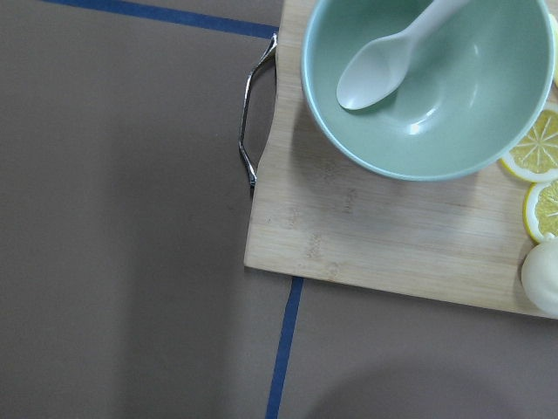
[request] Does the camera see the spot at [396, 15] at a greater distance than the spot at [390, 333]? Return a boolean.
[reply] false
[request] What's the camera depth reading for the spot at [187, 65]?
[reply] 12.3 in
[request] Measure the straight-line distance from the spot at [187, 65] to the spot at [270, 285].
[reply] 7.2 in
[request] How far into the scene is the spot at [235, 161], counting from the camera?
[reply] 12.5 in
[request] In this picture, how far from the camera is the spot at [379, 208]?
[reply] 11.9 in
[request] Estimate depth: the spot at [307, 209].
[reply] 11.9 in
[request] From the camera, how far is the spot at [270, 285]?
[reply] 12.7 in
